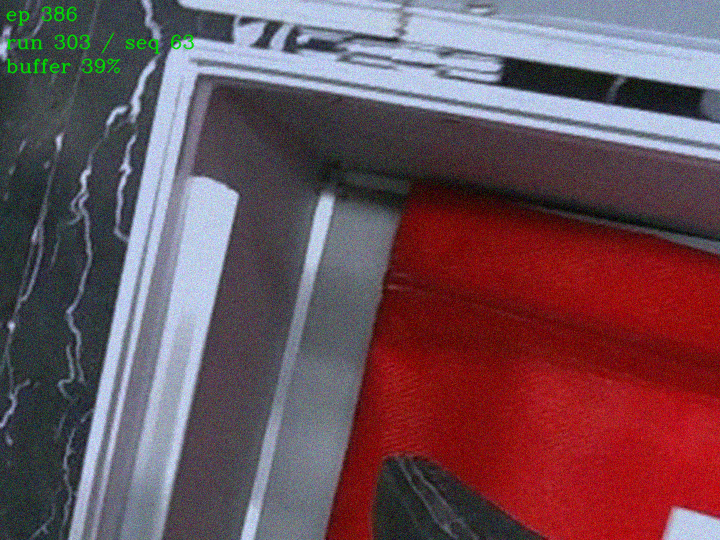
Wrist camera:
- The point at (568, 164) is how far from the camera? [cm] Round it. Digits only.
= 18
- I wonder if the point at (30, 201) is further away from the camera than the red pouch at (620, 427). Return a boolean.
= true
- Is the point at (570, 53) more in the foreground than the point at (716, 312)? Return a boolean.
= true
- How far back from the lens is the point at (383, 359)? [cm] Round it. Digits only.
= 25
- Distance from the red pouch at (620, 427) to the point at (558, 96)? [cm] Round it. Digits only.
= 10
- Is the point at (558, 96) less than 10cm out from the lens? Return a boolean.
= false
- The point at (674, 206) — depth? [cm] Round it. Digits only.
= 21
